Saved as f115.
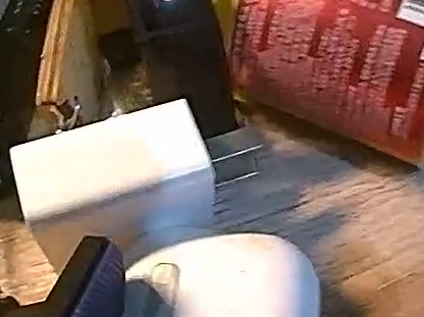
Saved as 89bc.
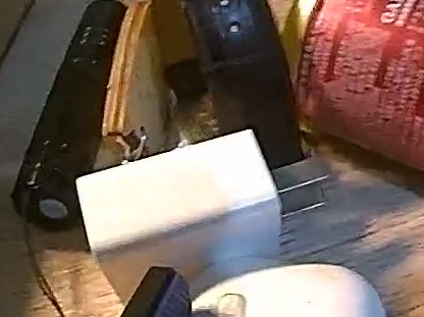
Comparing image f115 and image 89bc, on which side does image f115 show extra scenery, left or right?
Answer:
right
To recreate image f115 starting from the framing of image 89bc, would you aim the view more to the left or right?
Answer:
right
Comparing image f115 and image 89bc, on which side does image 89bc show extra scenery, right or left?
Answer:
left
